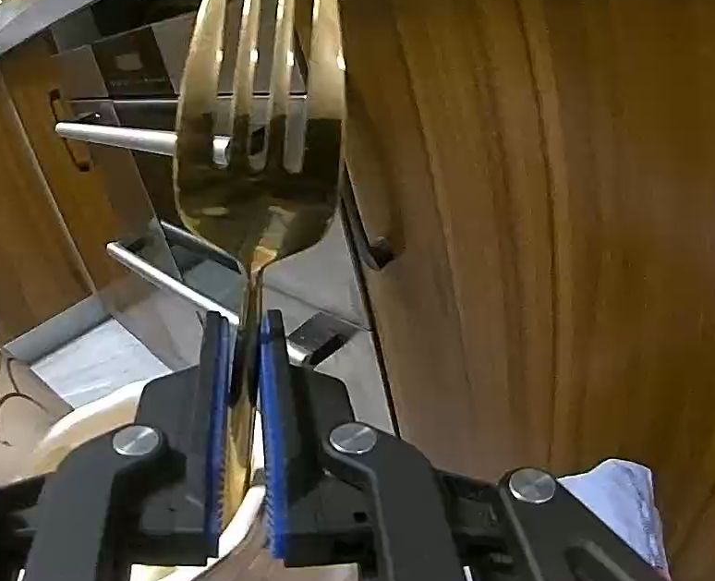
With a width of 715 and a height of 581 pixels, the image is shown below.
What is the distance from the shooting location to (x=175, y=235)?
0.714 metres

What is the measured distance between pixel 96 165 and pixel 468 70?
2.376 feet

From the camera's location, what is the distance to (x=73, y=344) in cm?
136.1

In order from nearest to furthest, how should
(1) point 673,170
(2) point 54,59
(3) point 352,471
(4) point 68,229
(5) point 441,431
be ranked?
(3) point 352,471 → (1) point 673,170 → (5) point 441,431 → (2) point 54,59 → (4) point 68,229

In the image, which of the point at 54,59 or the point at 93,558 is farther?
the point at 54,59

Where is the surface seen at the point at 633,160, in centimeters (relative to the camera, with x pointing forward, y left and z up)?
(24.2, -13.3, 5.4)

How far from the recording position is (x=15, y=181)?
44.97 inches

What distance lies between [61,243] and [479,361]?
3.937ft

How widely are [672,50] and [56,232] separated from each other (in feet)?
4.504

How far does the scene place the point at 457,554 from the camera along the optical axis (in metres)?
0.064

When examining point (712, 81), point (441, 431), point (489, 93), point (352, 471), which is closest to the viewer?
point (352, 471)

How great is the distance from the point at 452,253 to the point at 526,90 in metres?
0.131

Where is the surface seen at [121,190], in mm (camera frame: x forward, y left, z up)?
(788, 351, 145)

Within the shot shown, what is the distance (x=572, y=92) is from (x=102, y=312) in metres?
1.410

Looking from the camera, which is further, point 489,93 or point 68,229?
point 68,229

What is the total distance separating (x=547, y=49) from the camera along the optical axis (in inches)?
9.48

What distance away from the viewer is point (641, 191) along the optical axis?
0.248 m

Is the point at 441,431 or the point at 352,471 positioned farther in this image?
the point at 441,431

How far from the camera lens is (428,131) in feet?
1.063

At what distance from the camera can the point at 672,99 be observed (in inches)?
8.31

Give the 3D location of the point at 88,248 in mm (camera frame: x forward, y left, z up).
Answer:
(1215, 622, 87)

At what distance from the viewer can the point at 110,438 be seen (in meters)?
0.079

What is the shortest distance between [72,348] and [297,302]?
3.405ft
